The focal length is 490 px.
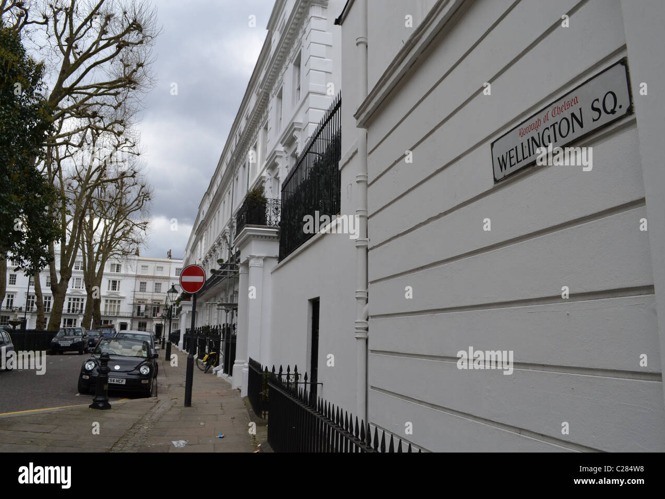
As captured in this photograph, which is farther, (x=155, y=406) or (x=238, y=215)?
(x=238, y=215)

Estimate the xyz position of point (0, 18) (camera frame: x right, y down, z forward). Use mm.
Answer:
(-9690, -6729, 14121)

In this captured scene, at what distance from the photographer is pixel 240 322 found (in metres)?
14.3

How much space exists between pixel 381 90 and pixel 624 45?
10.3 ft

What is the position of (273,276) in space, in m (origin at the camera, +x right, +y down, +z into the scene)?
(-1.57, 0.73, 12.92)

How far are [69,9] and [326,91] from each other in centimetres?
1057

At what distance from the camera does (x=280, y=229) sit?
12762 millimetres

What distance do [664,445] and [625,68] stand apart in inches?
65.5

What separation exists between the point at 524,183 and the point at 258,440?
6263 mm

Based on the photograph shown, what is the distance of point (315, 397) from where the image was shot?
670 cm

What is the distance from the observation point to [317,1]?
598 inches

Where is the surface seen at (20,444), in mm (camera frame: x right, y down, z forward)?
(-4122, 2581, 6398)

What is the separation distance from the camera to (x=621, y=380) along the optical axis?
7.18 feet

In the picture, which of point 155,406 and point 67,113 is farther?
point 67,113

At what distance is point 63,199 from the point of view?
1758 centimetres

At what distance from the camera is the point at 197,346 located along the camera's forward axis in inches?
1105

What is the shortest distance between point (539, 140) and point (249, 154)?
78.8ft

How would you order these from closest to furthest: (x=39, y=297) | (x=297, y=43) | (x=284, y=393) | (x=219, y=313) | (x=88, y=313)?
(x=284, y=393) → (x=297, y=43) → (x=219, y=313) → (x=39, y=297) → (x=88, y=313)

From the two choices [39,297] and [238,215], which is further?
[39,297]

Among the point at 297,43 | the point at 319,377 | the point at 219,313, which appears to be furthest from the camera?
the point at 219,313

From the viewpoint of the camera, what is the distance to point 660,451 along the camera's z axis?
6.56ft

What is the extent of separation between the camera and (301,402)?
528 centimetres

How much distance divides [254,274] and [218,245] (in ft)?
80.6
